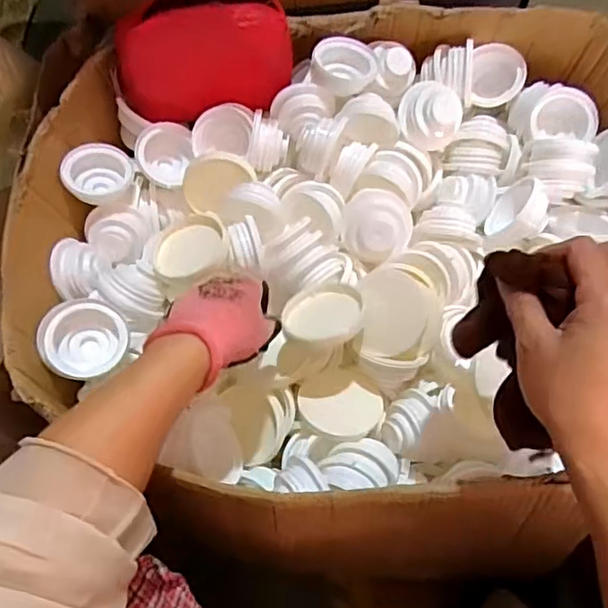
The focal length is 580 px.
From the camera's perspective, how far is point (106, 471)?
0.342 meters

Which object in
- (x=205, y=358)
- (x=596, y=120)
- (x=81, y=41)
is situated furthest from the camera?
(x=81, y=41)

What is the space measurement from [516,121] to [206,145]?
1.154ft

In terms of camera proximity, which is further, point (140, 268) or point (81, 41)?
point (81, 41)

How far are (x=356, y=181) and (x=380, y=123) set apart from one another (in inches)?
2.80

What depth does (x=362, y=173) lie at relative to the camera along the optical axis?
617 mm

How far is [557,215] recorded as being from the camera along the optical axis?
0.630 metres

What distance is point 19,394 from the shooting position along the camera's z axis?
0.461 metres

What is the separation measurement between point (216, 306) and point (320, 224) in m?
0.217

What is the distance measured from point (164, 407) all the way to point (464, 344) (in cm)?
20.6

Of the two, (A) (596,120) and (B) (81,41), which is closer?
(A) (596,120)

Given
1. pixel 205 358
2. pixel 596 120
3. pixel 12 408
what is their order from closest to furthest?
pixel 205 358 < pixel 12 408 < pixel 596 120

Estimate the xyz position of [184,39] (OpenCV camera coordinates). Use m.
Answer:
(-0.120, -0.265, 0.579)

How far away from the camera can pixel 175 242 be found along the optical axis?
0.591 metres

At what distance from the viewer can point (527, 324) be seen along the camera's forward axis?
1.077 ft

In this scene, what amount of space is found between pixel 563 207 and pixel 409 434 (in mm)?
305

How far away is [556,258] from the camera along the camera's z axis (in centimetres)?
33.3

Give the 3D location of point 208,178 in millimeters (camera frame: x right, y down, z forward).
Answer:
(-104, -136, 631)

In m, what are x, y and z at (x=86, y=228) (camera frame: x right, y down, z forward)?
(-0.242, -0.084, 0.646)

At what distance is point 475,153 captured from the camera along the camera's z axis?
66.0cm

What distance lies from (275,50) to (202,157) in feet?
0.448

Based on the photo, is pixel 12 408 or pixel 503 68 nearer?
pixel 12 408

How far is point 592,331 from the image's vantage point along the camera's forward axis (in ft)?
0.988
